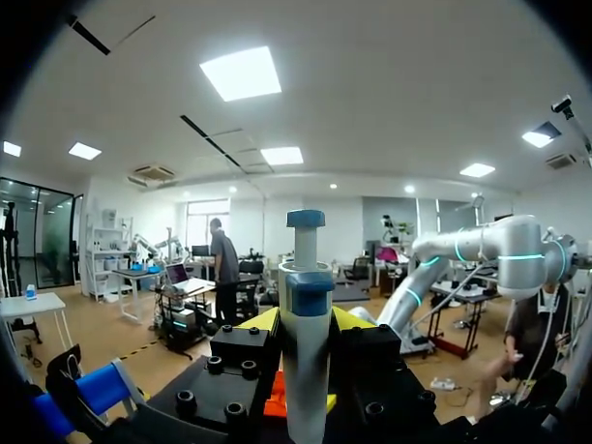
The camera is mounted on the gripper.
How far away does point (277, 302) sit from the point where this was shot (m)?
2.43
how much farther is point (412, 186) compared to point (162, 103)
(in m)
2.54
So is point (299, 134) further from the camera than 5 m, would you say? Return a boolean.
false
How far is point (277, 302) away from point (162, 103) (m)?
2.69
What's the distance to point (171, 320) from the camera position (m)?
1.75
